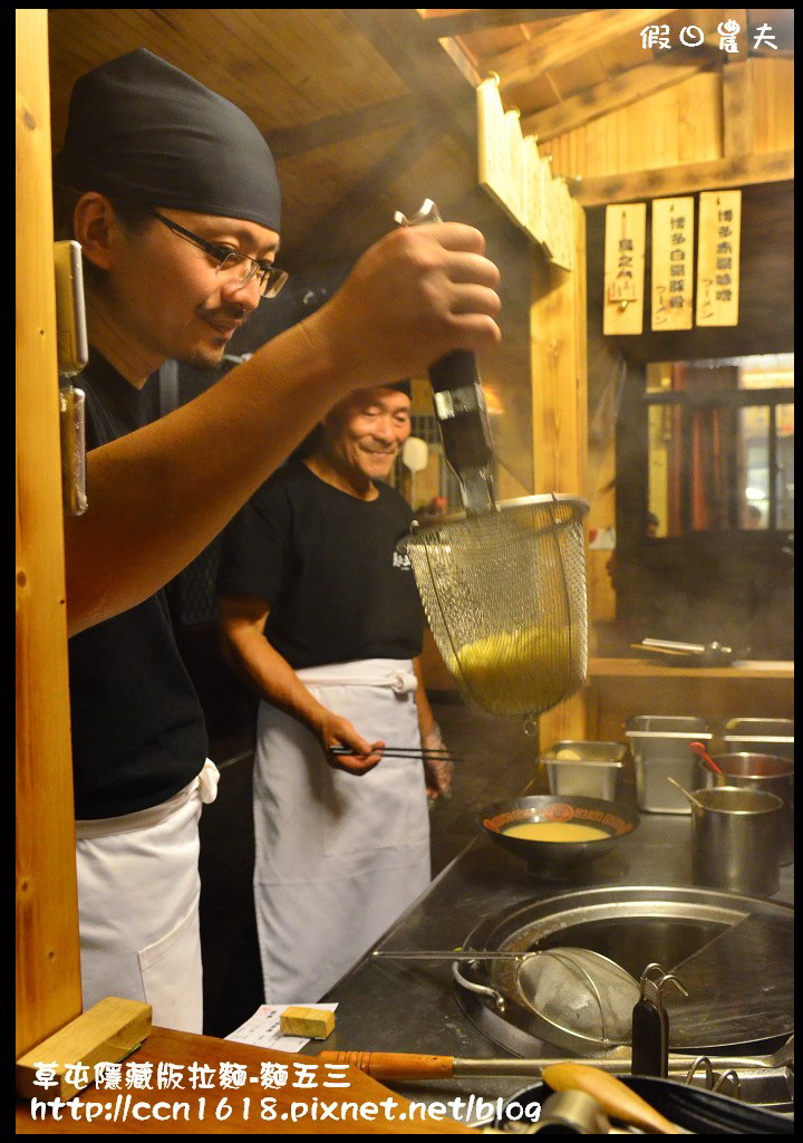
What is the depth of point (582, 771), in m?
2.047
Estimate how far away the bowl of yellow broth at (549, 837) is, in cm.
166.1
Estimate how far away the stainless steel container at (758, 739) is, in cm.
230.9
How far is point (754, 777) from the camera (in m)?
1.878
